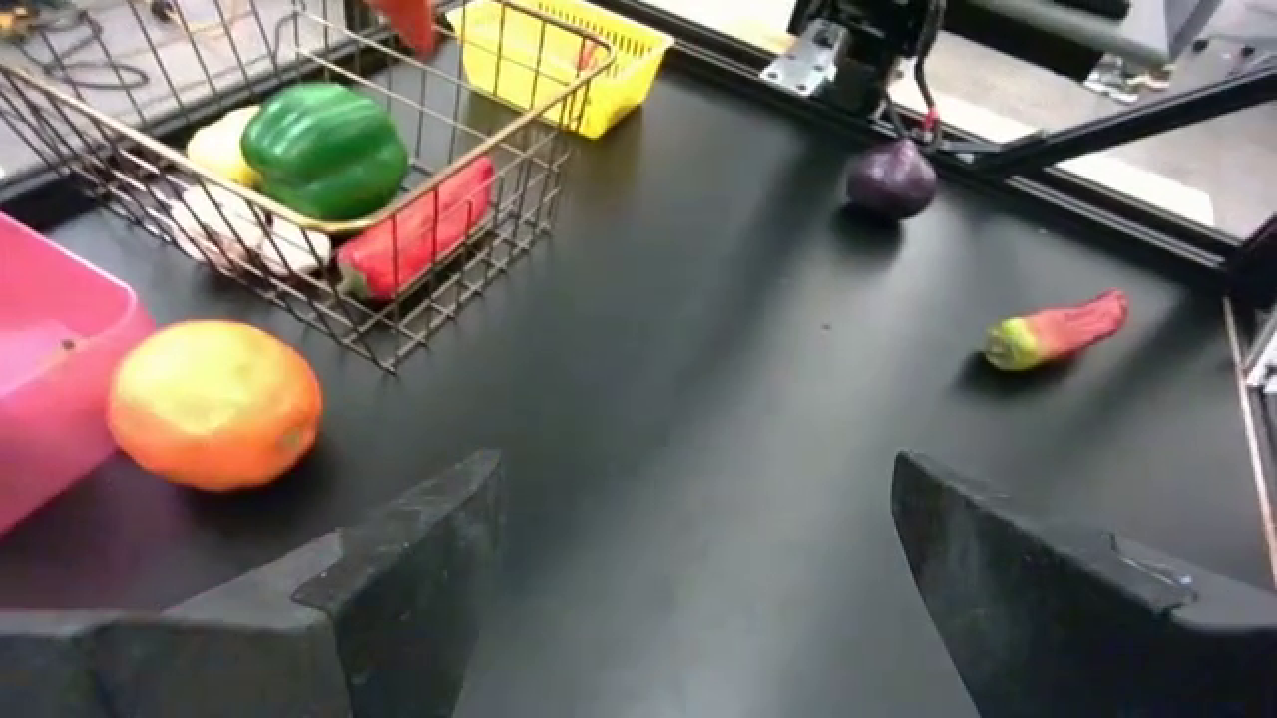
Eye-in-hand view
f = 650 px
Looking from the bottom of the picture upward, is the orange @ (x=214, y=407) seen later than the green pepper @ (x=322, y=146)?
No.
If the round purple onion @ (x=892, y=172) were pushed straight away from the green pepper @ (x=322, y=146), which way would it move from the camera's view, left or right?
Right.
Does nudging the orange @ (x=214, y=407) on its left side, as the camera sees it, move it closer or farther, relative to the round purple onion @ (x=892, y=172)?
Closer.
